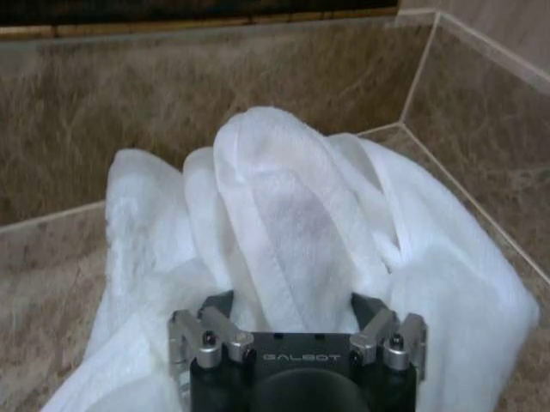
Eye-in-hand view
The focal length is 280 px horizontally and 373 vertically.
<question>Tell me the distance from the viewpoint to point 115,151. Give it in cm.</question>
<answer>~26.7 cm.</answer>
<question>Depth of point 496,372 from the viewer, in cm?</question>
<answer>~17.4 cm.</answer>
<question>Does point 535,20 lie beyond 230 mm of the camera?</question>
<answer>Yep.</answer>
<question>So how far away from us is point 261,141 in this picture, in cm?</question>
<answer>~22.0 cm.</answer>
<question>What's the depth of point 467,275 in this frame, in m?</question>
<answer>~0.198 m.</answer>
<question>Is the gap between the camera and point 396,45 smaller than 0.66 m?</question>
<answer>Yep.</answer>
